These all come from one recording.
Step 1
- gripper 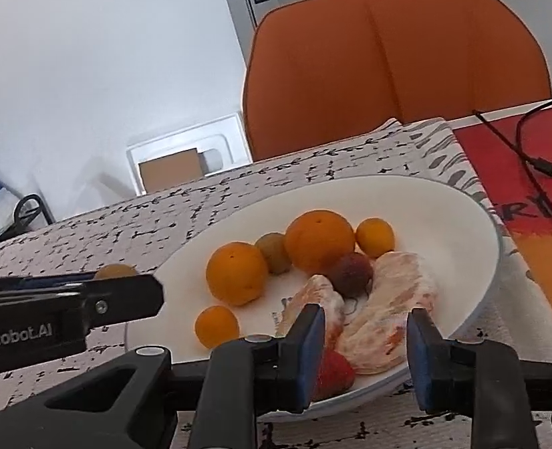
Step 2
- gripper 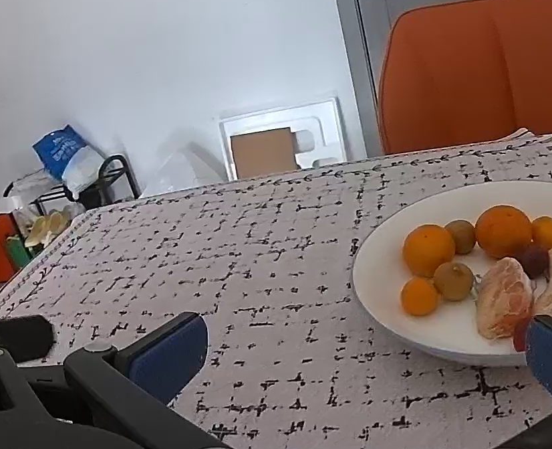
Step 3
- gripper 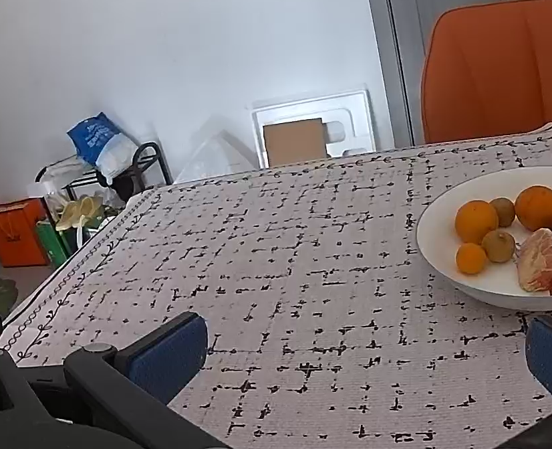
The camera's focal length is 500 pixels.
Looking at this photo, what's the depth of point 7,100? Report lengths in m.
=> 2.285 m
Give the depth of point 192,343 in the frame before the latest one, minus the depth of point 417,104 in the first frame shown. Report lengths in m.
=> -0.637 m
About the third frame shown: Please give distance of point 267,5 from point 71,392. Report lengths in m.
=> 1.895 m
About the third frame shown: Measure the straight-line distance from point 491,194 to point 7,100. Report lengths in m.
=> 2.536 m
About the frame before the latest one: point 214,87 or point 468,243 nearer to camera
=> point 468,243
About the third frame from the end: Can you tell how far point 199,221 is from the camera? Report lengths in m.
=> 0.451 m
